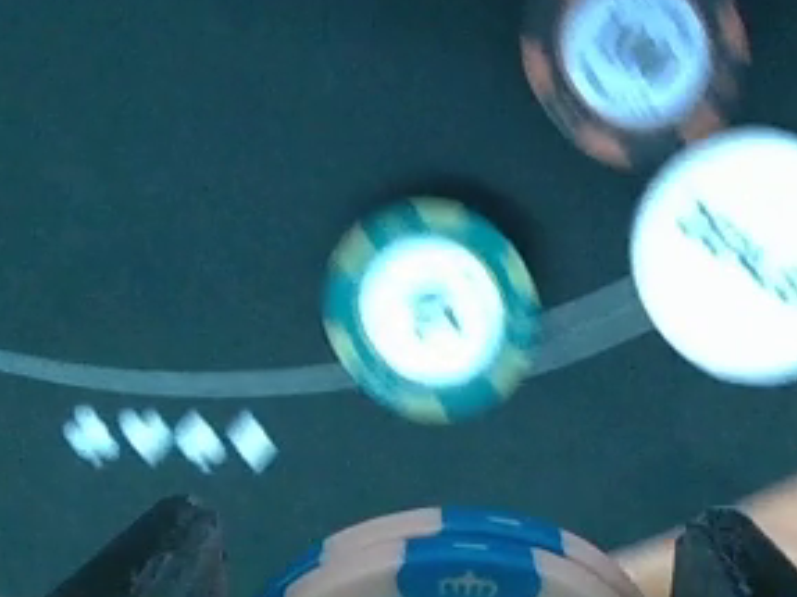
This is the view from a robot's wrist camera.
To grasp the green chip at [431, 306], the gripper must open about 39 mm.
